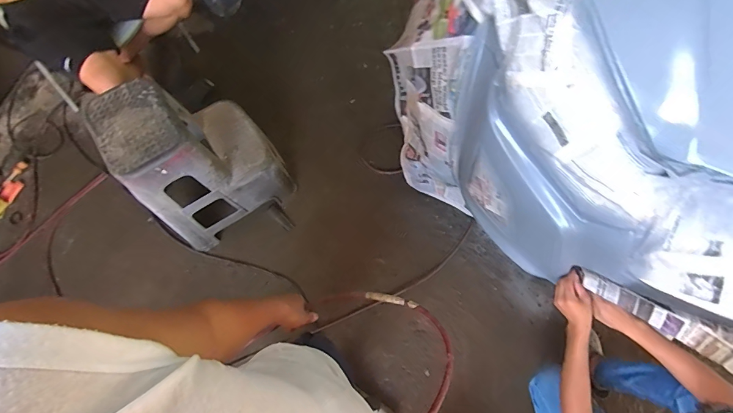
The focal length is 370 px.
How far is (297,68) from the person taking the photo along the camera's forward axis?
1931 millimetres

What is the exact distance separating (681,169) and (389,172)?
3.980 feet

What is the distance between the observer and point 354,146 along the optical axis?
1.781 metres

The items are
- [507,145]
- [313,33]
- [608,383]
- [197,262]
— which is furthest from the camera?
[313,33]

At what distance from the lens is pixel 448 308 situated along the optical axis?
1.531 metres

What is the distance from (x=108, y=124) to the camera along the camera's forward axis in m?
1.111

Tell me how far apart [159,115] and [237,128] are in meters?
0.339

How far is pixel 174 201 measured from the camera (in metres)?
1.234

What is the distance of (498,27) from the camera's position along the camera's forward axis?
78.2 cm

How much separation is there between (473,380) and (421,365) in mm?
235

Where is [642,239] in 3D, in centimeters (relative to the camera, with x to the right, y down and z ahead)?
(54.4, 6.6, 73.1)

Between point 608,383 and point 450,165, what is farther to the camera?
point 608,383

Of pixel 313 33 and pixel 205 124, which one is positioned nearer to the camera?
pixel 205 124

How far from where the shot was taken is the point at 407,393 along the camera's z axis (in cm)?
135.9

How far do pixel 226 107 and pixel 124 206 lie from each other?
684 mm

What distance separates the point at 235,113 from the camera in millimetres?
1487

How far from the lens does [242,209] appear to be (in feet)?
4.959

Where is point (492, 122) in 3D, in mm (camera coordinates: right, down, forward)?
(305, -203, 898)

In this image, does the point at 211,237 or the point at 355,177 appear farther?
the point at 355,177

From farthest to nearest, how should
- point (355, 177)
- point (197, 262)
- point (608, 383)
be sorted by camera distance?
point (355, 177) > point (197, 262) > point (608, 383)

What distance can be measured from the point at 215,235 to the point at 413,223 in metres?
0.849

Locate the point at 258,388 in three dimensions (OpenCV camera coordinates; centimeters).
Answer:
(-8.4, 14.1, 28.7)

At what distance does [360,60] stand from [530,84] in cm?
132.6
